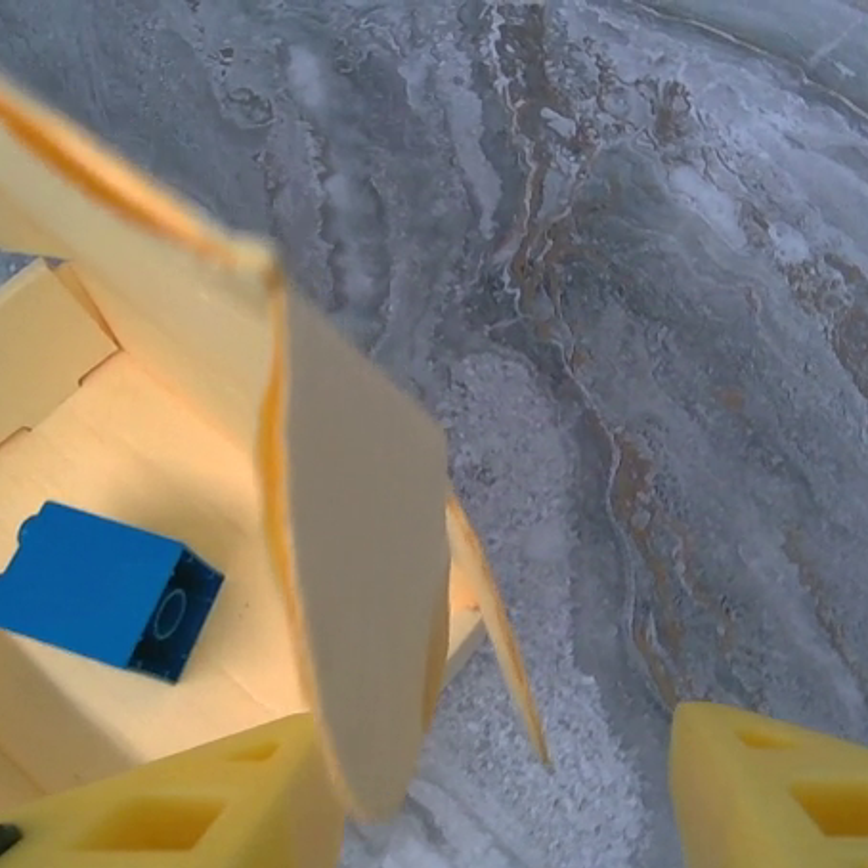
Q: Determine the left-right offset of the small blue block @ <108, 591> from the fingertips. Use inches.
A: left by 3.7
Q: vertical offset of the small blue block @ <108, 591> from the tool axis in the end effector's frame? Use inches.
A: down by 1.2
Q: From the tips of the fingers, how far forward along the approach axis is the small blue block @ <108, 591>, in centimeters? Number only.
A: 7.6
